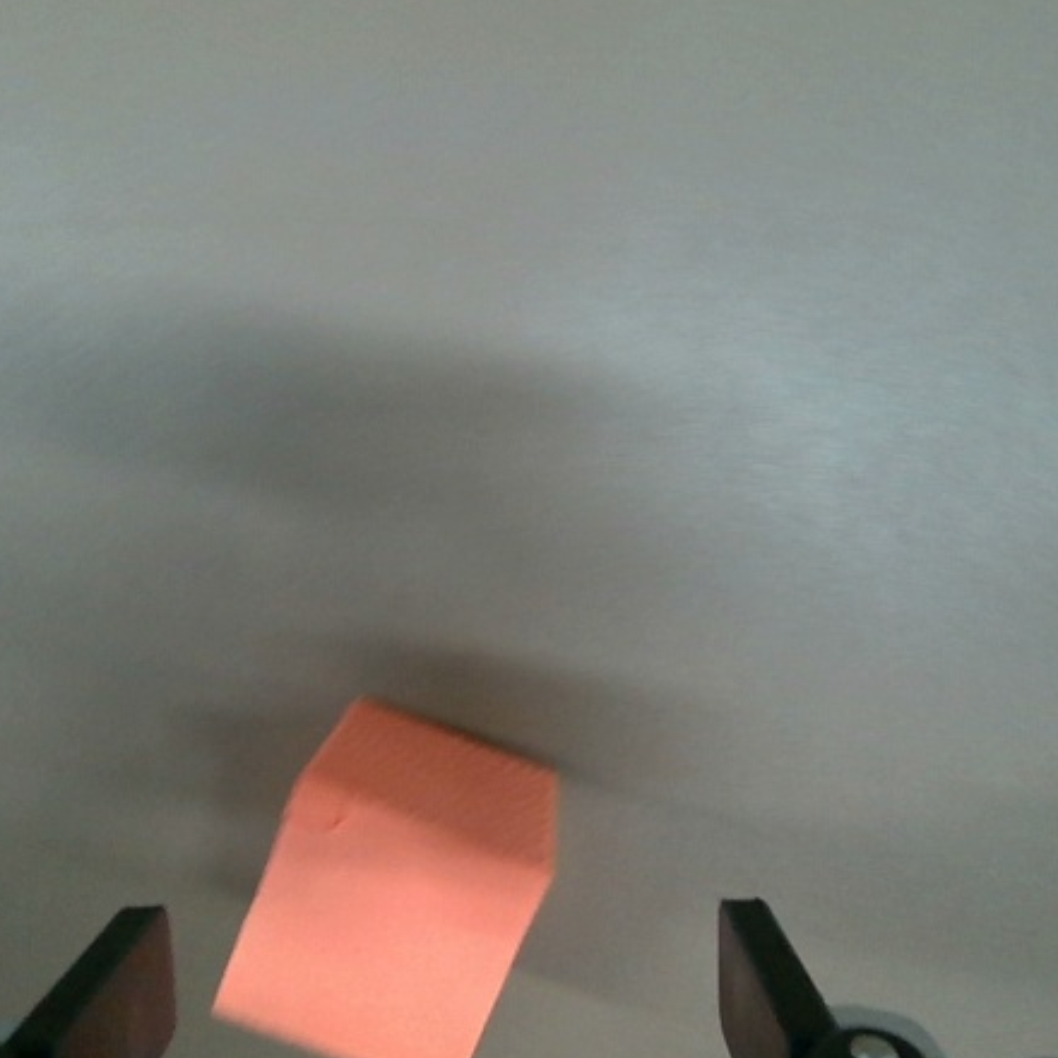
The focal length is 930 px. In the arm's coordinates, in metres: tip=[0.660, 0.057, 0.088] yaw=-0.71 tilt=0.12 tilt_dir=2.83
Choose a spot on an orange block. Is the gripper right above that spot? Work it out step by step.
Orange block: at (414, 852)
Going straight down, the gripper lands at: (481, 800)
Error right in the picture ~ -0.013 m
Error up in the picture ~ -0.006 m
Picture right, in the arm's axes = (cos(yaw), sin(yaw)) = (cos(-0.71), sin(-0.71)) = (0.758, -0.652)
Picture up, in the arm's axes = (-sin(yaw), cos(yaw)) = (0.652, 0.758)
Move = error right * picture right + error up * picture up = -0.013 * (0.758, -0.652) + (-0.006) * (0.652, 0.758) = (-0.014, 0.004) m
New position = tip + move = (0.660, 0.057) + (-0.014, 0.004) = (0.646, 0.061) m
Length of the move = sqrt((-0.014)**2 + 0.004**2) = 0.015 m
Lined up (within 0.02 m)? 0.015 < 0.02, so yes
